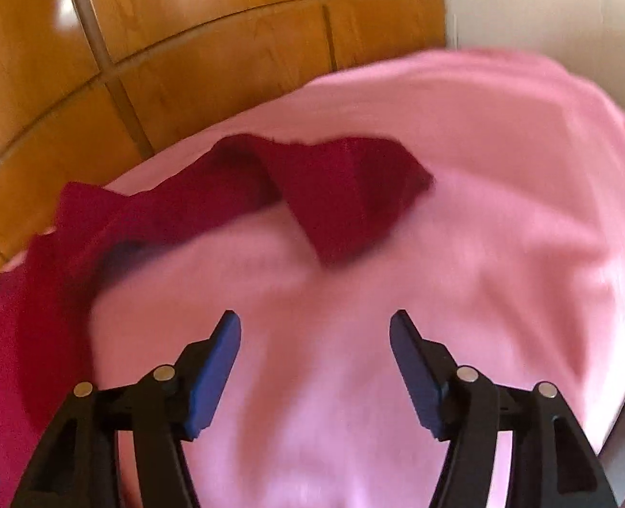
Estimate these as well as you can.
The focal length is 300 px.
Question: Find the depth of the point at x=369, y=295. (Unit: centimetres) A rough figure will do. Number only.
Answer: 15

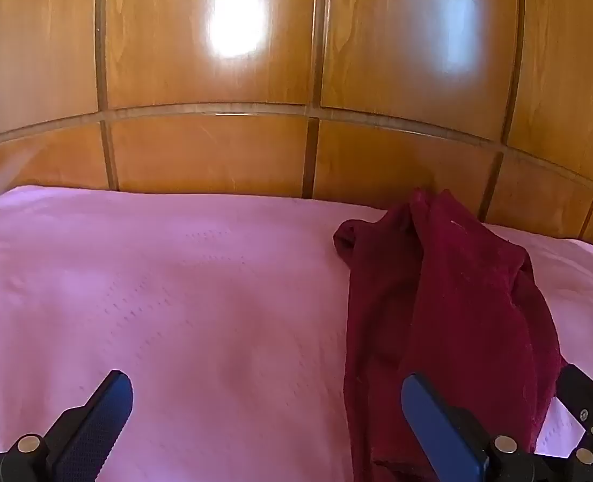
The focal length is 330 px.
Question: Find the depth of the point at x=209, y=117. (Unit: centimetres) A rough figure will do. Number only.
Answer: 53

